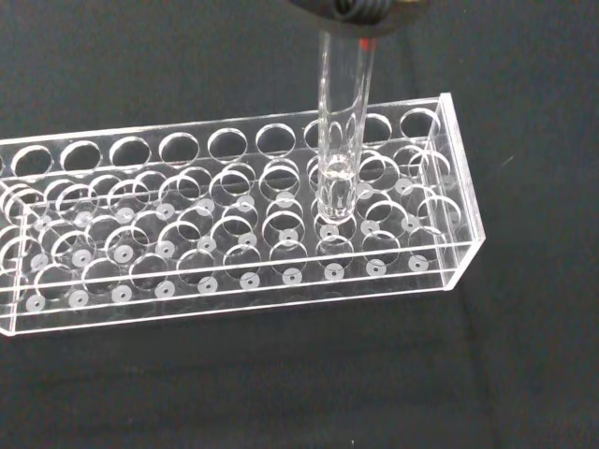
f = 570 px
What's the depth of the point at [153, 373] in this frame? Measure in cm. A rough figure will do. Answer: 31 cm
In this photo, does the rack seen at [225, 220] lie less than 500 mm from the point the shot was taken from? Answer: yes
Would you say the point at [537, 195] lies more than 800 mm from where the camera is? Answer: no
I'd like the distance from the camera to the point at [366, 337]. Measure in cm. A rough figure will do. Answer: 31 cm
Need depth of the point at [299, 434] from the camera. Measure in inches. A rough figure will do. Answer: 12 in
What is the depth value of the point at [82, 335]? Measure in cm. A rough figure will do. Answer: 32 cm
